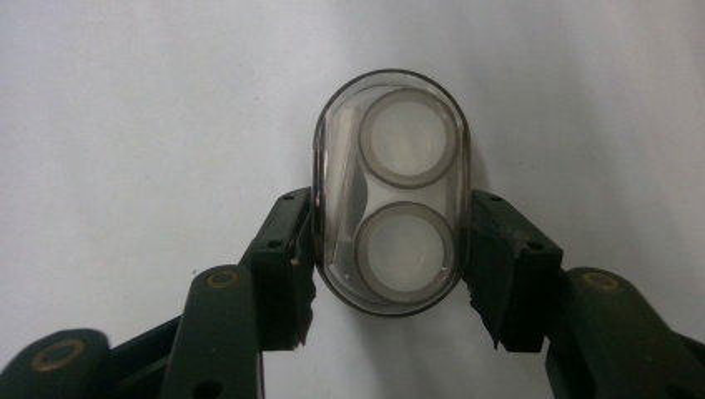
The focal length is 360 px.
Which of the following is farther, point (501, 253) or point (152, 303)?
point (152, 303)

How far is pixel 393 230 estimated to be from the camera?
0.08 metres

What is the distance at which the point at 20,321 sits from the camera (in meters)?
0.13

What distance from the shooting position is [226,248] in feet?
0.41

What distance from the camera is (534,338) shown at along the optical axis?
7.2cm

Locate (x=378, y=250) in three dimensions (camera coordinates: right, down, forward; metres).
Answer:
(0.006, 0.011, 0.078)

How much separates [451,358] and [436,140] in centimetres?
8.0

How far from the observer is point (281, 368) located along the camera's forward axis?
123mm

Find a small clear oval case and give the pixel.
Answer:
(388, 203)

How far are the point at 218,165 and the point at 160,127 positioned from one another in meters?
0.03

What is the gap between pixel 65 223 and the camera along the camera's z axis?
0.13 meters

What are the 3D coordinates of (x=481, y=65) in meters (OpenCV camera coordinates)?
(0.044, -0.046, 0.124)

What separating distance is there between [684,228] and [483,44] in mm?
91

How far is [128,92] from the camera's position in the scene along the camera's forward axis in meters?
0.13

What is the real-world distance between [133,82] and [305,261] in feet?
0.33

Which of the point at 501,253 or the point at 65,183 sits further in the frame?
the point at 65,183

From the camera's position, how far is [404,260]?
0.08 metres

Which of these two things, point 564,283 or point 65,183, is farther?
point 65,183
